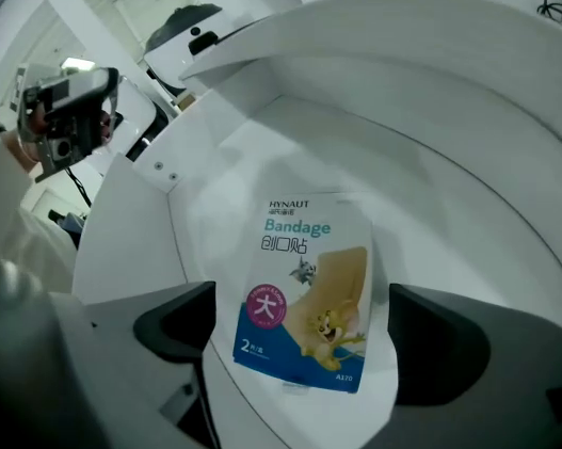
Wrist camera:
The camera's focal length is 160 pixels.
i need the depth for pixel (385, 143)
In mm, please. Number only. 134
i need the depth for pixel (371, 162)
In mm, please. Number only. 136
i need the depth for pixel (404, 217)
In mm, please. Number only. 110
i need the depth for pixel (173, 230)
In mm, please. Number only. 241
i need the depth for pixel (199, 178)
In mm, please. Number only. 253
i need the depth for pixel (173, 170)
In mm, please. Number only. 264
